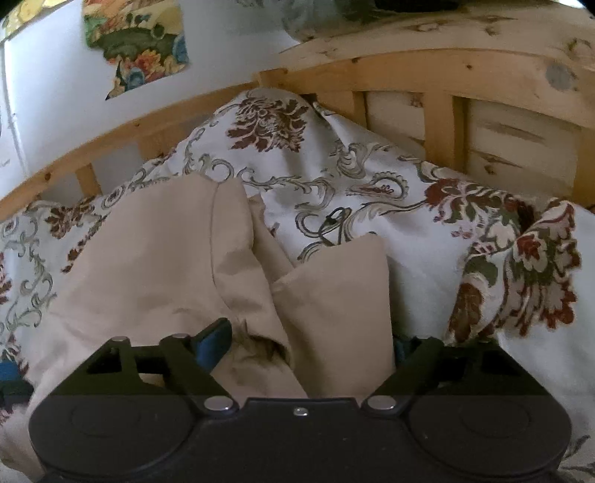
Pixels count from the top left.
greater camera distance (the spot at 454,239, the spot at 181,102): the spot at 181,102
the spot at 463,200 / the spot at 181,102 distance: 65.8 cm
the spot at 463,200 range from camera: 16.4 cm
measured depth of the spot at 186,117: 57.7 cm
the spot at 153,50 depth: 50.0 cm
further back: the spot at 119,83 or the spot at 418,319: the spot at 119,83
the spot at 119,83 to the spot at 186,117 straight line: 23.8 cm
